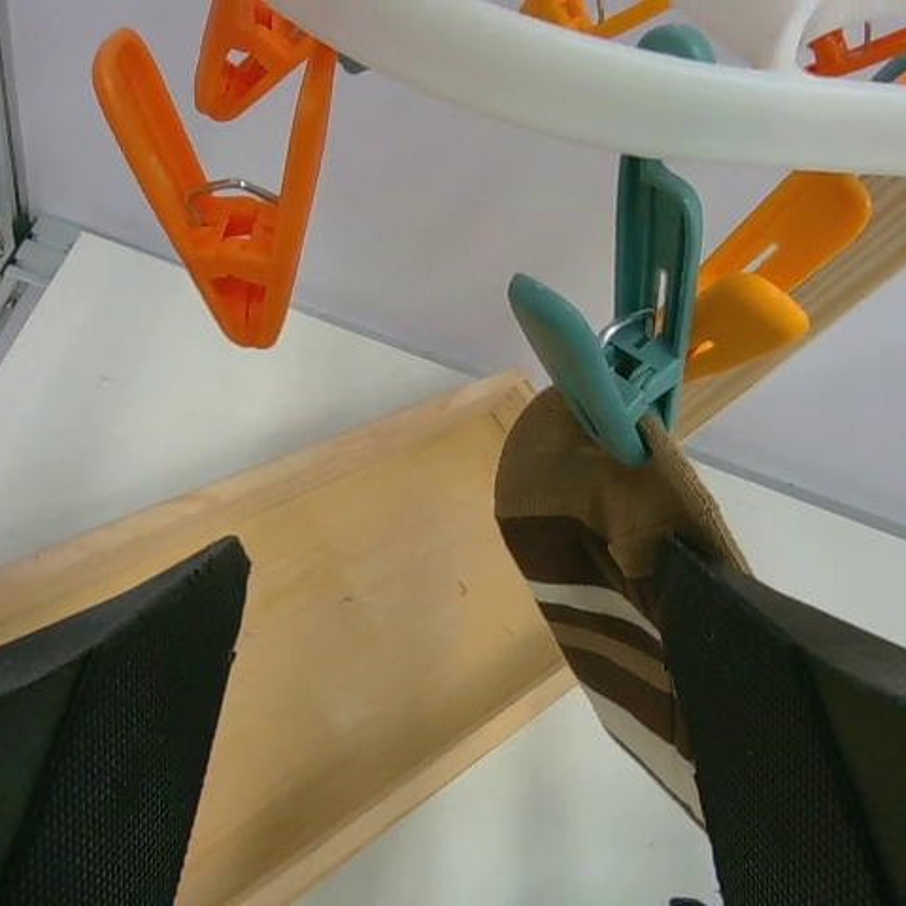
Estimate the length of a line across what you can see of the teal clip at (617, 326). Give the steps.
Physical span: about 3.3 cm
Endpoints: (560, 390), (701, 234)
Span in pixels = sqrt((701 - 560)^2 + (390 - 234)^2) = 210 px
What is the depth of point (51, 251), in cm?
58.4
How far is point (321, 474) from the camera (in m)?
0.540
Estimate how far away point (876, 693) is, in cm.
7.0
